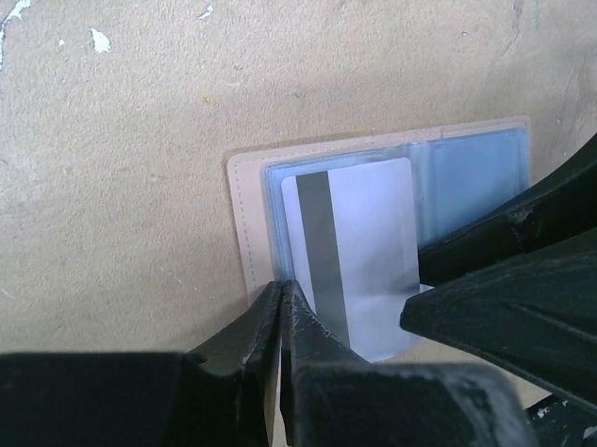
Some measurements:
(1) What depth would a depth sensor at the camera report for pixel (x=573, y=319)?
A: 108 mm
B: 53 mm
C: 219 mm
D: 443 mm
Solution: A
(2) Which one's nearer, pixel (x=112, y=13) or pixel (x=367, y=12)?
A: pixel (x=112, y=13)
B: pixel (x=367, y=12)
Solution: A
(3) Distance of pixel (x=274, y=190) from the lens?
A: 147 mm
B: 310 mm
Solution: A
